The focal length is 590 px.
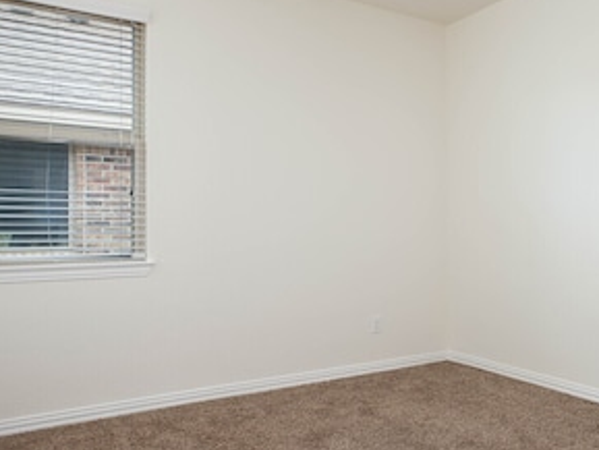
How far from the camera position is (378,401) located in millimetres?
3320

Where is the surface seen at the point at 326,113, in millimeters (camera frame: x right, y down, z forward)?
(203, -730, 3897)

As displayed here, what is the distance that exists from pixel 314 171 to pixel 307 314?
0.92m

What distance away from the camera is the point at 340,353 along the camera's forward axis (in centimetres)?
392

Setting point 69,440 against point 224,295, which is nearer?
point 69,440

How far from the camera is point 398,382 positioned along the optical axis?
3677 millimetres

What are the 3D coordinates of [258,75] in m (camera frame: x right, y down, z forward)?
(-0.22, -0.90, 3.71)

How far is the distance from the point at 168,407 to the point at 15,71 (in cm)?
189

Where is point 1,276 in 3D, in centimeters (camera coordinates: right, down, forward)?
(-137, 25, 320)

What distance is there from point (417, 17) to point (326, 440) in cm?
299

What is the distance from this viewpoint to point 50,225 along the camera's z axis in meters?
3.36

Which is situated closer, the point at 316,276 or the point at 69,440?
the point at 69,440

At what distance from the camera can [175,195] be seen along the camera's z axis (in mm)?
3522

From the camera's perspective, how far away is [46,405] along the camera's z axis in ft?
10.7

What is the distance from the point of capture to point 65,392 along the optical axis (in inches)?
130

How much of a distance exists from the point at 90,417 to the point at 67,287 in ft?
2.23

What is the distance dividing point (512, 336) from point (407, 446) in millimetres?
1445

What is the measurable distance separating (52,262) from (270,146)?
1314 millimetres

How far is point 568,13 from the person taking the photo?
3.25m

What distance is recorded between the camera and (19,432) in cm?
319

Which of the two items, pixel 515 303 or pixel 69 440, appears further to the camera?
pixel 515 303
